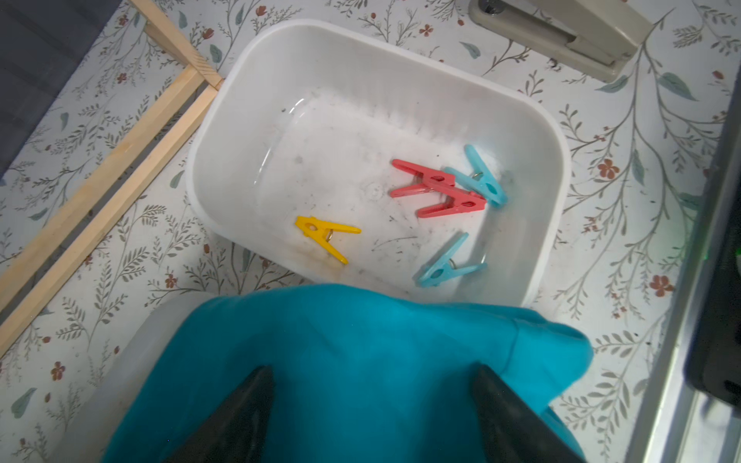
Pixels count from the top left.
Quick one: is the red plastic clothespin located at x=436, y=177 leftward of the tool tip?
1: No 2: Yes
Answer: 1
Left or right of the gripper: the light blue plastic clothespin located at x=441, y=271?
1: right 2: left
Answer: 1
What is the current distance between the fingertips and the white oval plastic tub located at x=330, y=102?
1: 4.6 inches 2: 2.2 inches 3: 9.4 inches 4: 1.1 inches
Answer: 3
What is the projected distance from the fingertips to the red plastic clothespin located at x=436, y=177 along the approach direction?
1: 3.4 inches 2: 1.8 inches 3: 1.0 inches 4: 6.3 inches
Answer: 4
I'm the arm. In my wrist camera, how far is the red plastic clothespin located at x=436, y=177 above or below where I'm pointing?
1: up 1.0 inches 2: down 1.0 inches
Answer: 1
How far does the arm still need to advance before the fingertips are even with the light blue plastic clothespin located at x=441, y=271?
1: 8.6 inches 2: 4.5 inches 3: 1.3 inches 4: 2.4 inches
Answer: 2
